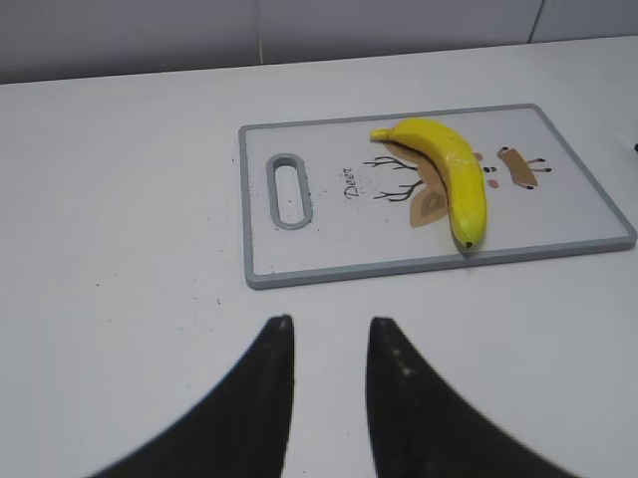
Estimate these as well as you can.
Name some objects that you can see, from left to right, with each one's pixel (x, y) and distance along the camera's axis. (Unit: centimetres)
- gray cutting board: [322, 201]; 48.5 cm
- yellow banana: [454, 157]; 48.2 cm

